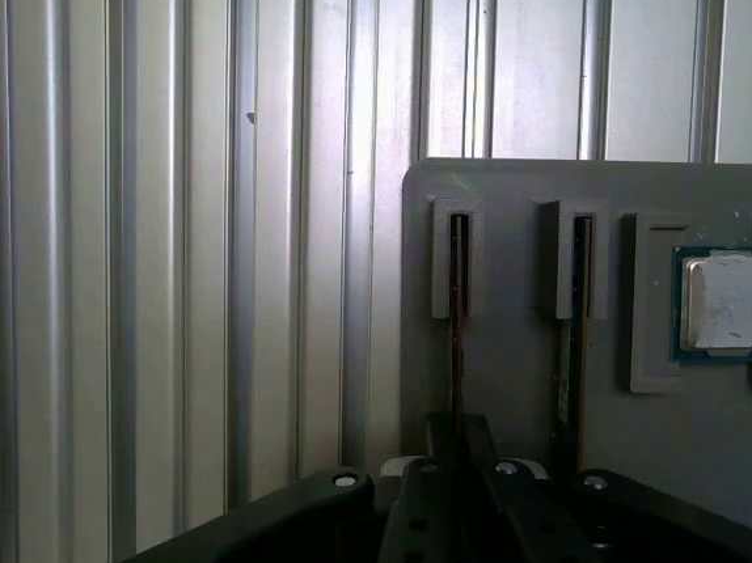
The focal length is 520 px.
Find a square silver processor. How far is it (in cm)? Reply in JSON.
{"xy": [729, 287], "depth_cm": 16.0}
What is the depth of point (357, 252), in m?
0.175
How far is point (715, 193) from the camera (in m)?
0.169
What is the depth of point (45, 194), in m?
0.171
